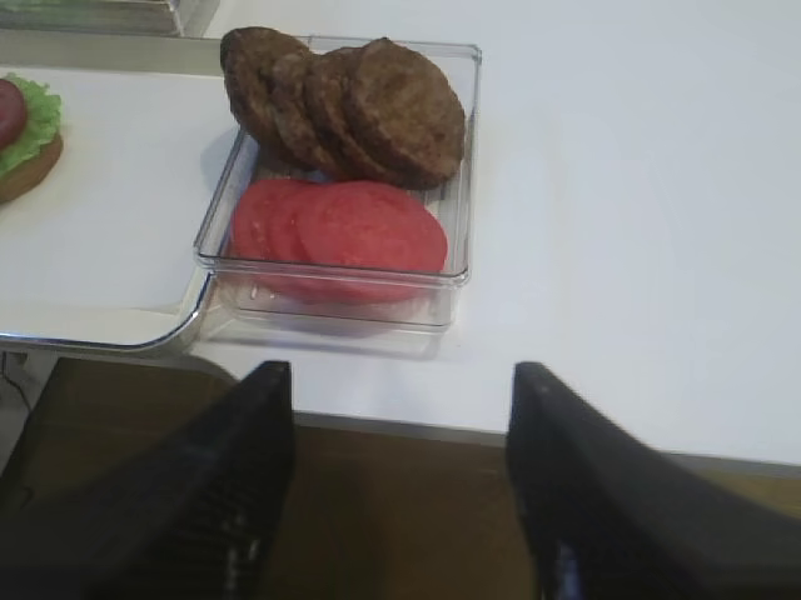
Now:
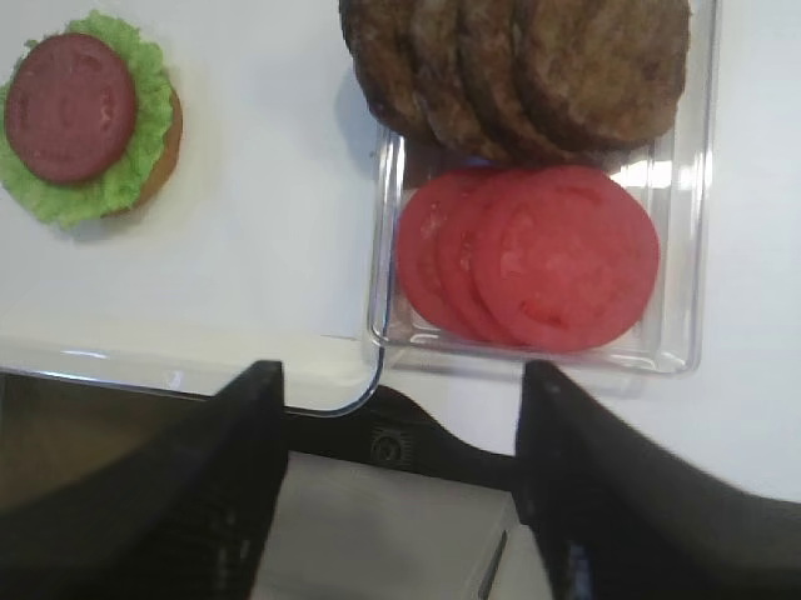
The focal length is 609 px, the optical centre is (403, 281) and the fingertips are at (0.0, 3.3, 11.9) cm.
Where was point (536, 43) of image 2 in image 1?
[358, 81]
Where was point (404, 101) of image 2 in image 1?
[259, 106]
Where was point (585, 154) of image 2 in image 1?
[392, 172]
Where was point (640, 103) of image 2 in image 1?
[431, 151]
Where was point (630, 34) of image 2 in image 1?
[423, 111]
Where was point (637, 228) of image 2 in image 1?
[430, 227]
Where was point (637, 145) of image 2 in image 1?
[430, 181]
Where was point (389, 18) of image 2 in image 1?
[256, 58]
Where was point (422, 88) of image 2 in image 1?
[274, 101]
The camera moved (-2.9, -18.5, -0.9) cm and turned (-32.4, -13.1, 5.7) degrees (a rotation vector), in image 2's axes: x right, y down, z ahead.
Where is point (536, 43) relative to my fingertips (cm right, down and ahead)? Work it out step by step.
Match in image 1: (358, 81)
Lens distortion: small
With the camera's turn undone = (358, 81) rotated by (32.4, 13.1, -5.7) degrees = (462, -463)
Shift in y = -463 − 43 = -506 px
Pixels from centre = -463 − 281 = -744 px
Depth = (focal length × move down − pixels from centre × move ahead) ÷ shift = (609 × (-18.5) − (-744) × (-0.9)) ÷ (-506) = (-11266.5 − 669.6) ÷ (-506) = -11936.1 ÷ (-506) = 23.6 cm
Right of the camera = (x − centre x) × depth ÷ focal length = (536 − 403) × 23.6 ÷ 609 = 5.2 cm
Down from the camera = (y − centre y) × depth ÷ focal length = (43 − 281) × 23.6 ÷ 609 = -9.2 cm
Offset = (right, down, depth) − fingertips = (5.2, -9.2, 23.6) − (0.0, 3.3, 11.9) = (5.2, -12.5, 11.7) cm
Between the fingers? no
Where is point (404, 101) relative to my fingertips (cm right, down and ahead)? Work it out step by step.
Match in image 1: (259, 106)
Lens distortion: small
With the camera's turn undone = (259, 106) rotated by (32.4, 13.1, -5.7) degrees = (330, -368)
Shift in y = -368 − 101 = -469 px
Pixels from centre = -368 − 281 = -649 px
Depth = (focal length × move down − pixels from centre × move ahead) ÷ shift = (609 × (-18.5) − (-649) × (-0.9)) ÷ (-469) = (-11266.5 − 584.1) ÷ (-469) = -11850.6 ÷ (-469) = 25.3 cm
Right of the camera = (x − centre x) × depth ÷ focal length = (404 − 403) × 25.3 ÷ 609 = 0.0 cm
Down from the camera = (y − centre y) × depth ÷ focal length = (101 − 281) × 25.3 ÷ 609 = -7.5 cm
Offset = (right, down, depth) − fingertips = (0.0, -7.5, 25.3) − (0.0, 3.3, 11.9) = (0.0, -10.8, 13.4) cm
Between the fingers? no
